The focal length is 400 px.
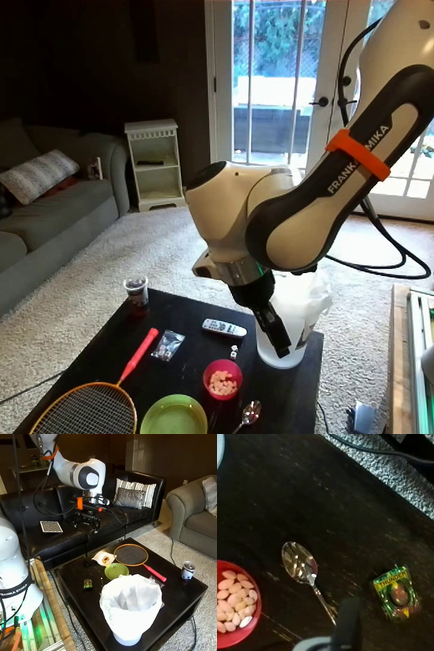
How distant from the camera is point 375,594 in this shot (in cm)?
60.9

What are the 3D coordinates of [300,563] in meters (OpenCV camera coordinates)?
(-0.035, 0.031, 0.597)

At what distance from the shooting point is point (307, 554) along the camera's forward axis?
597mm

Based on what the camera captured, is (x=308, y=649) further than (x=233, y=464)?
No

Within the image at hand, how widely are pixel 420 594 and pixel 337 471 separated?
8.95 inches

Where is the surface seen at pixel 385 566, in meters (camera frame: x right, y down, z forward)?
(0.092, 0.036, 0.610)

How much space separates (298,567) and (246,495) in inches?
5.14

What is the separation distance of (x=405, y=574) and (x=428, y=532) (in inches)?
3.53

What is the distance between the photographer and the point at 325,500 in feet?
2.018

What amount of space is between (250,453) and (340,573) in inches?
8.64

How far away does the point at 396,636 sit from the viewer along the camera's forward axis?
607 millimetres

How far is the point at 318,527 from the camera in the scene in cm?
61.4

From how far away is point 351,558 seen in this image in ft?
2.005

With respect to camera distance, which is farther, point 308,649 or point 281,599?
point 281,599

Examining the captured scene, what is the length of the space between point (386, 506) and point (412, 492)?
432 mm

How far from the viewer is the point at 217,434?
0.592 m

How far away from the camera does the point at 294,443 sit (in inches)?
24.44

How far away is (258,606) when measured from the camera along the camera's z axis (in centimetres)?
60.1

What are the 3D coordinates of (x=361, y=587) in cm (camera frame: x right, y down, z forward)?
(5.6, 6.9, 61.0)

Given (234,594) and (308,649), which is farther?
(234,594)
